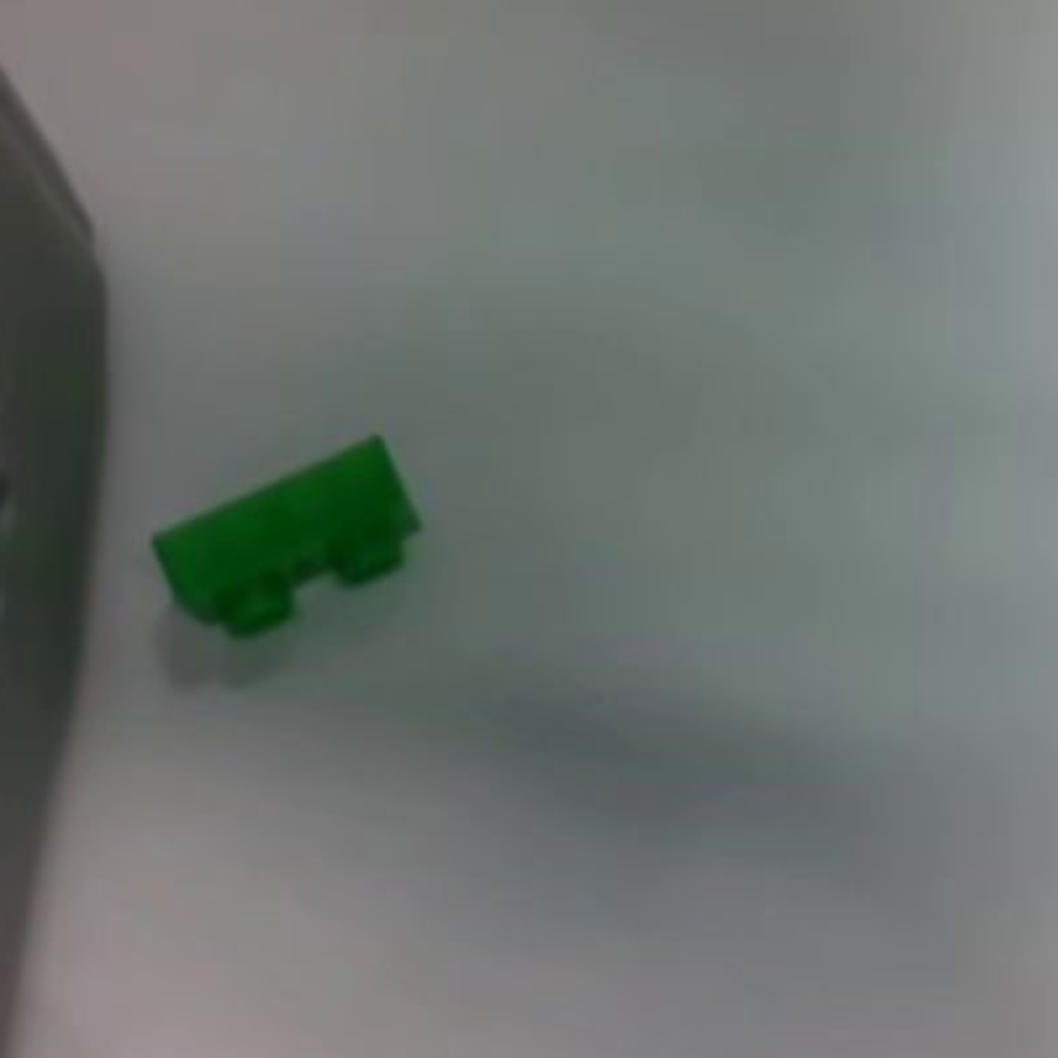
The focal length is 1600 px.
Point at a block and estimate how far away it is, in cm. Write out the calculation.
Pixel: (288, 536)
Edge pixels: (174, 598), (407, 493)
Apparent size = sqrt((407 - 174)^2 + (598 - 493)^2) = 256 px
Real size: about 3.1 cm
Distance = focal length * real size / apparent size = 1600 * 3.1 / 256 = 19.4 cm
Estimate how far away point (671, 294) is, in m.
0.22
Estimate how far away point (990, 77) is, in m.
0.23
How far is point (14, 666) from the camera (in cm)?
18.3
